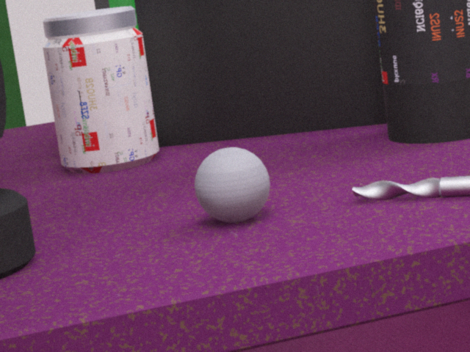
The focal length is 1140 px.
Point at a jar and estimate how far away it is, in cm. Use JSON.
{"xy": [100, 90], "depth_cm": 79.4}
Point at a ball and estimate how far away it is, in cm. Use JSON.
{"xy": [232, 185], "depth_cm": 58.6}
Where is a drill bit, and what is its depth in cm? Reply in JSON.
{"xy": [416, 189], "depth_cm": 60.3}
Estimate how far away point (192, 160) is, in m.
0.81
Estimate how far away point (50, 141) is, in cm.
100.3
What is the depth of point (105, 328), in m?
0.48
